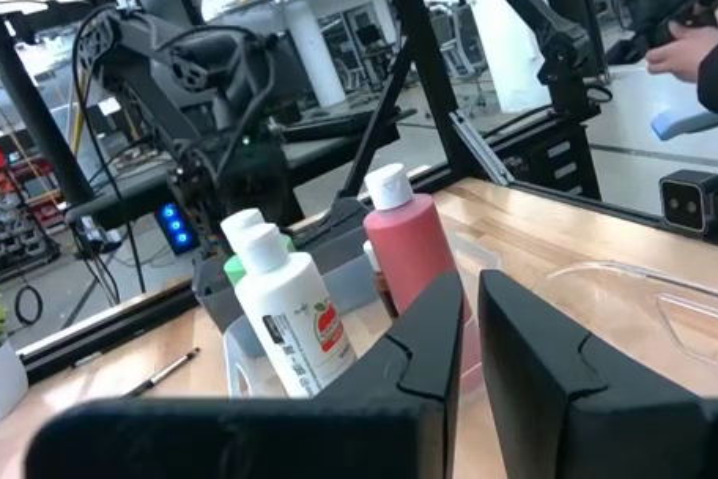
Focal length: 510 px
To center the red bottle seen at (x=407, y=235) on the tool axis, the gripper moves 22 mm to the left and 83 mm down.
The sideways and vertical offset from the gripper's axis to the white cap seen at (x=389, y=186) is 34 mm to the left and 55 mm down.
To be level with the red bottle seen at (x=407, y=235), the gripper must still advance 216 mm.
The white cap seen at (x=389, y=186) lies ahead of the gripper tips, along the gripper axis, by 235 mm.
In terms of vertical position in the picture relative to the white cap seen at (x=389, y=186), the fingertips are further down.
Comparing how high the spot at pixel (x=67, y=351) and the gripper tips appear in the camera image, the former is lower.
